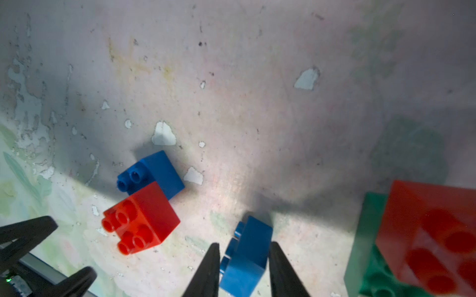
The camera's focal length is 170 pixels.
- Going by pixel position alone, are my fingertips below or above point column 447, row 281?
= above
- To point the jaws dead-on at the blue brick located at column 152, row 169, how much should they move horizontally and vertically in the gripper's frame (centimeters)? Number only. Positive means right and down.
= [-5.8, -2.8]
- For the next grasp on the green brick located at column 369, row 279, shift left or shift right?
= right
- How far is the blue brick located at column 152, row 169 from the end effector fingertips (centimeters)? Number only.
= 7.2
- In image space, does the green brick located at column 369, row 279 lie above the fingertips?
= no
